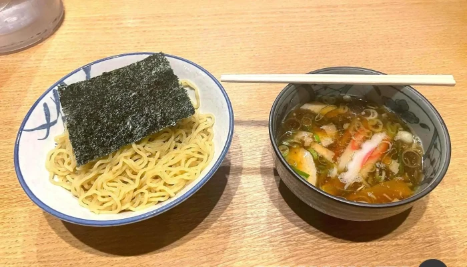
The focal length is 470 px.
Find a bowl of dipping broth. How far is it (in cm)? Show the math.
Location: (358, 145)
Edges: (269, 129), (449, 161)
Apparent span = sqrt((449 - 269)^2 + (161 - 129)^2) = 183 px
Actual span ≈ 16.3 cm
Depth = focal length * actual span / apparent span = 470 * 16.3 / 183 = 41.9 cm
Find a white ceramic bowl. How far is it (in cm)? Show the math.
Location: (54, 125)
Edges: (16, 173), (228, 103)
Apparent span = sqrt((228 - 16)^2 + (173 - 103)^2) = 223 px
Actual span ≈ 20.5 cm
Depth = focal length * actual span / apparent span = 470 * 20.5 / 223 = 43.2 cm
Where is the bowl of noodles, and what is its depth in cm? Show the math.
Location: (128, 165)
Edges: (18, 179), (232, 125)
Apparent span = sqrt((232 - 18)^2 + (179 - 125)^2) = 221 px
Actual span ≈ 20.2 cm
Depth = focal length * actual span / apparent span = 470 * 20.2 / 221 = 43.0 cm
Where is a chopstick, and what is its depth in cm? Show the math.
Location: (339, 78)
Edges: (221, 78), (455, 82)
Apparent span = sqrt((455 - 221)^2 + (82 - 78)^2) = 234 px
Actual span ≈ 20.5 cm
Depth = focal length * actual span / apparent span = 470 * 20.5 / 234 = 41.2 cm
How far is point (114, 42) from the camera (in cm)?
59.1
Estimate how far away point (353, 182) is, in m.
0.41
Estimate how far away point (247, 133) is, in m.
0.49
